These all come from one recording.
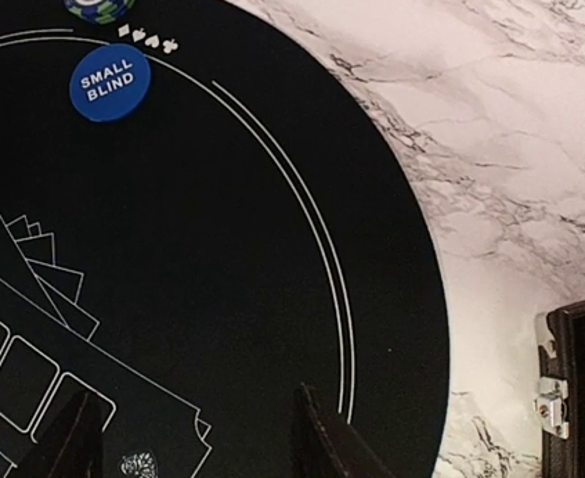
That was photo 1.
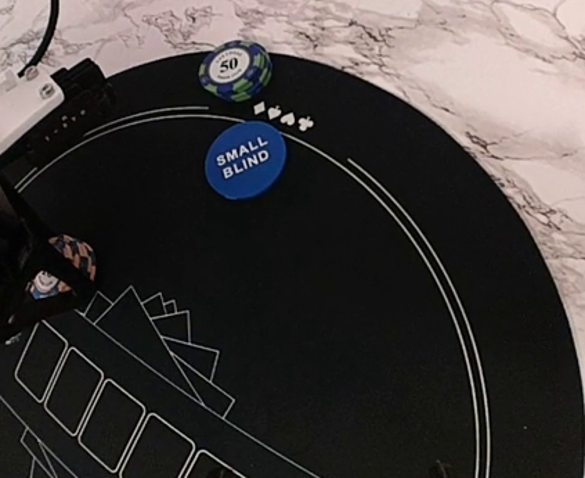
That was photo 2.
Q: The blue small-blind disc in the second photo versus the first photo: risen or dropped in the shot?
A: dropped
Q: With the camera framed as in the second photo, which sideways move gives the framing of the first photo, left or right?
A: right
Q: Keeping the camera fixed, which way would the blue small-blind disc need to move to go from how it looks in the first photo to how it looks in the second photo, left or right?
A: right
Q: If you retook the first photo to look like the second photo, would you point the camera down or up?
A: up
